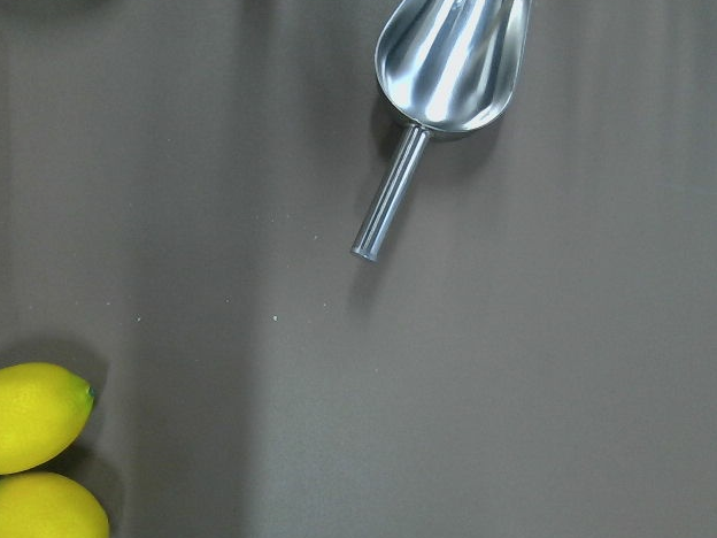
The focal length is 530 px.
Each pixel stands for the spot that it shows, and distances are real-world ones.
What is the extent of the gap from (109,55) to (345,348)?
0.275 meters

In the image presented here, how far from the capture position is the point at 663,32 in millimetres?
404

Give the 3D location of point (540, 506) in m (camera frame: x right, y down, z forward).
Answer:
(0.139, 0.181, 0.404)

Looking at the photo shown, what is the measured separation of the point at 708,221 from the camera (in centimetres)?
40.7

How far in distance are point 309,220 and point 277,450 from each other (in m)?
0.172

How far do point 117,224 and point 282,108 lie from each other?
14.7cm

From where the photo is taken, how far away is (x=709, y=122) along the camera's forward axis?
0.406 m

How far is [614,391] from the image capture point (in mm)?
405

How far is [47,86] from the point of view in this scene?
0.384 m

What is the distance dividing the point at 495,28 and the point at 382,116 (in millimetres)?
102

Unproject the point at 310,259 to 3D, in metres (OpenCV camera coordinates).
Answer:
(-0.035, -0.007, 0.394)

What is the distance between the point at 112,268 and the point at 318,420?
0.615 feet

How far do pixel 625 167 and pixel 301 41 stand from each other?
0.262 m

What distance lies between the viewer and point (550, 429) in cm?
40.4

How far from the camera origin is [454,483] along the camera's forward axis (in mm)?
401

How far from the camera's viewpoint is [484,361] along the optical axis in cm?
40.1

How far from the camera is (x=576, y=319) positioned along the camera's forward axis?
40.3 centimetres

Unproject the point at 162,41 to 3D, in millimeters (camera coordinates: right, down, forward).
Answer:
(-143, -166, 388)
